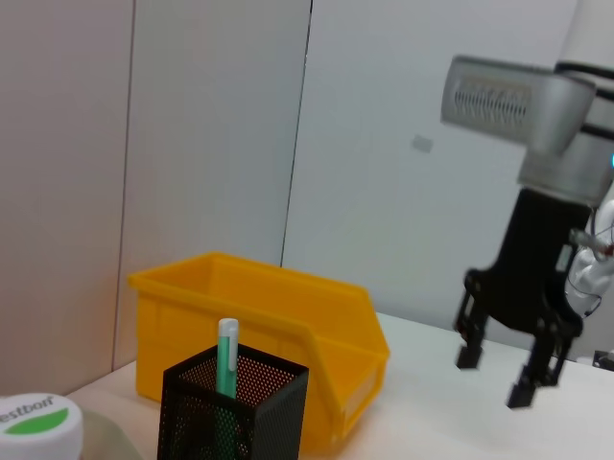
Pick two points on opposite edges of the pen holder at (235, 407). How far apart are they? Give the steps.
Actual span ~ 9.6 cm
Edges: (161, 402), (304, 402)
Span in the image = 304 - 161 = 143 px
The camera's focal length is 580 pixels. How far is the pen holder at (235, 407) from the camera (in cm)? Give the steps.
Distance from the camera = focal length * actual span / span in the image = 580 * 9.6 / 143 = 38.9 cm
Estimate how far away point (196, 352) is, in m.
0.518
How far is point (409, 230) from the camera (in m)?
0.902
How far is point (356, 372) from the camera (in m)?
0.585
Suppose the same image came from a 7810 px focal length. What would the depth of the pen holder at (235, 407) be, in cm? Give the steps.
Distance from the camera = focal length * actual span / span in the image = 7810 * 9.6 / 143 = 524.3 cm
